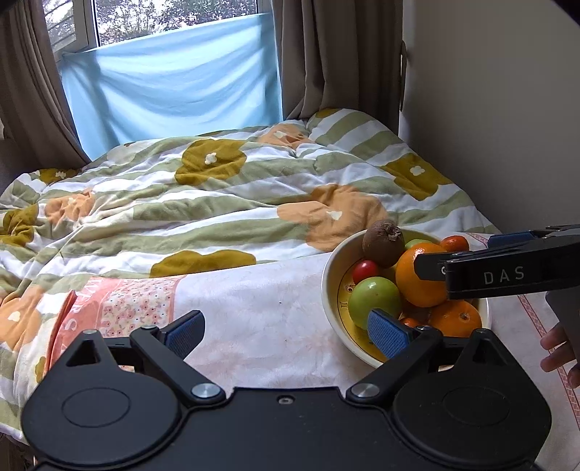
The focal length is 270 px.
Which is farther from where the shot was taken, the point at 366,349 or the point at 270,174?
the point at 270,174

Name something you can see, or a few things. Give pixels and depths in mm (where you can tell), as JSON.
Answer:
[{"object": "wall", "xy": [508, 109]}, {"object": "orange-pink patterned towel", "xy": [120, 304], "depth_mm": 295}, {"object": "large orange", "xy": [417, 279]}, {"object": "striped floral quilt", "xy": [203, 196], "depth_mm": 739}]

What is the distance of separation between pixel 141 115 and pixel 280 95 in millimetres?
734

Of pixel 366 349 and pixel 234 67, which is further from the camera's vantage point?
pixel 234 67

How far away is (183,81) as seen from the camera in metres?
1.089

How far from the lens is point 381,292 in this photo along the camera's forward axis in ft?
0.767

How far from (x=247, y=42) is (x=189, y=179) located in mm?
825

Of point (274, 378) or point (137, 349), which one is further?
point (274, 378)

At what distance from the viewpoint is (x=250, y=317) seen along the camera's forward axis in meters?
0.285

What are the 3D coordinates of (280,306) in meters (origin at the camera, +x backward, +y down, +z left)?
(-0.295, 0.060, 0.007)

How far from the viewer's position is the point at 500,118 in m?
0.612

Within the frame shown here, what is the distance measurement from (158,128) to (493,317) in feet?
4.992

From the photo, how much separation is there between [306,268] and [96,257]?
635 mm

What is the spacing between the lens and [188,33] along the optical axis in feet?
3.008

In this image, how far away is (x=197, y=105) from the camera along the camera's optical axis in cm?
119.0

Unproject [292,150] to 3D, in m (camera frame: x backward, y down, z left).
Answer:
(-0.909, -0.357, -0.024)

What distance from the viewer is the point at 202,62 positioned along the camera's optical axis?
1046 millimetres

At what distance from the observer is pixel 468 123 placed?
774 millimetres
